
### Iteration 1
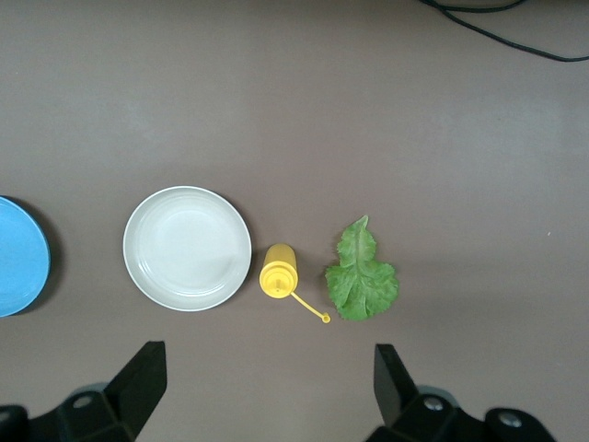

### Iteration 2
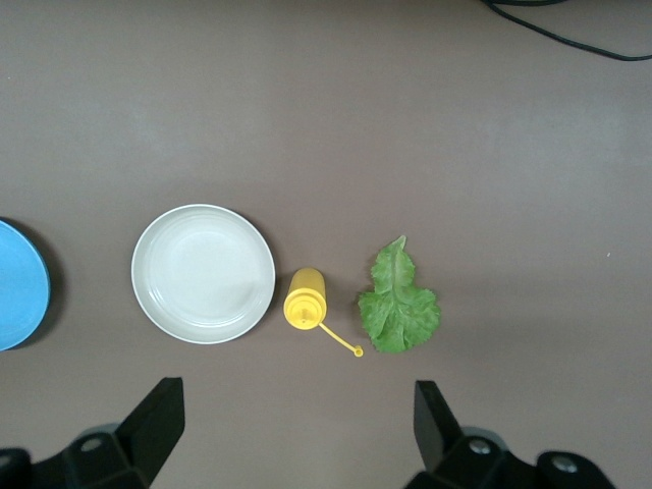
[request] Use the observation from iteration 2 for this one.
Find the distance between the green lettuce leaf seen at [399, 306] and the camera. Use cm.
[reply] 57.2 centimetres from the camera.
